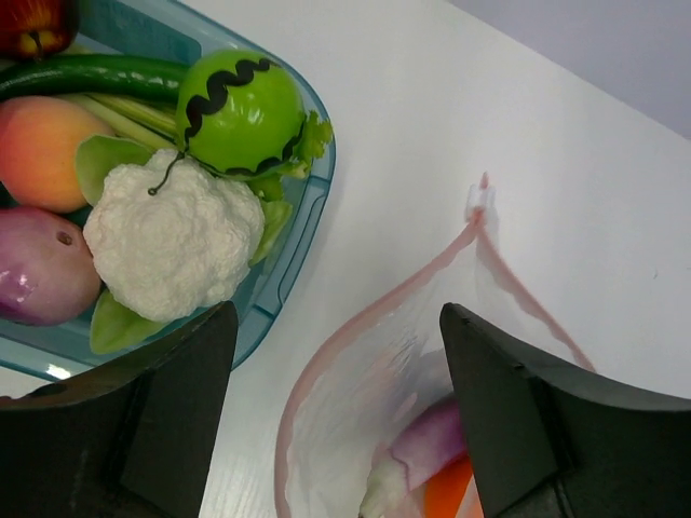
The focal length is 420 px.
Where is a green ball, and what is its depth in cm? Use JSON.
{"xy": [241, 110], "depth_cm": 24.6}
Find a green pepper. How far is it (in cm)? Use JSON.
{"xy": [140, 78], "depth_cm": 29.3}
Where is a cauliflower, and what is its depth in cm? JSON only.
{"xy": [171, 250], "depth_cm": 25.0}
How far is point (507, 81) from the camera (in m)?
0.487
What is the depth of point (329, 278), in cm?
36.3
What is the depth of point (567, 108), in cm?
50.8
